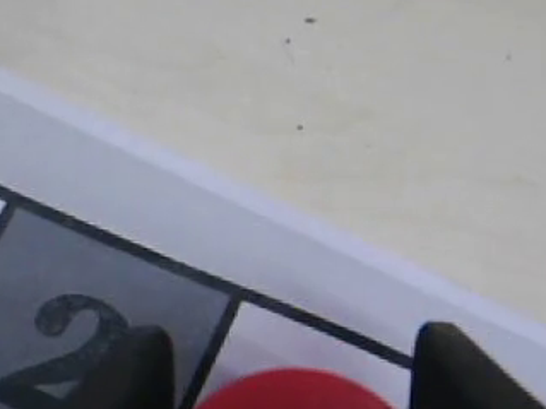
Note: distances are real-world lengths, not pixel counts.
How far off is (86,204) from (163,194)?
0.014m

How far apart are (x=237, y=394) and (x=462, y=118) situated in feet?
0.263

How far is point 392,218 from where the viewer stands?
0.158 m

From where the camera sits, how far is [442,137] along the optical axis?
0.529 ft

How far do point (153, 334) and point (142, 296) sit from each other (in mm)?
39

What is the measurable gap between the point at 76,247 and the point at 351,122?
2.24 inches

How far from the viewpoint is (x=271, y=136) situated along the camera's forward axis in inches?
6.33

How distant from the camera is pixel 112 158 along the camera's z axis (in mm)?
159

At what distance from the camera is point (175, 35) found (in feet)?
0.540

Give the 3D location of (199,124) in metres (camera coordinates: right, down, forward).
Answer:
(-0.014, -0.015, 0.161)

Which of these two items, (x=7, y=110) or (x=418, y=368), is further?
(x=7, y=110)

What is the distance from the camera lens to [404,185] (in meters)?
0.159

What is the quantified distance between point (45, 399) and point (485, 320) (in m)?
0.080

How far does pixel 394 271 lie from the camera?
0.511 ft

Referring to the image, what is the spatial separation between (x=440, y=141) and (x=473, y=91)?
12 mm

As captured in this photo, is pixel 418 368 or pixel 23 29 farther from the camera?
pixel 23 29

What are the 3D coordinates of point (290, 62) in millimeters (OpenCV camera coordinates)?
(3, -28, 164)

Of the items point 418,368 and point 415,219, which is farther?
point 415,219

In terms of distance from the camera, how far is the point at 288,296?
15.5 cm

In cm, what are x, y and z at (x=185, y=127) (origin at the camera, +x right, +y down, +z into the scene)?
(-1.7, -1.5, 16.1)

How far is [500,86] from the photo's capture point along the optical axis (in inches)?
6.43
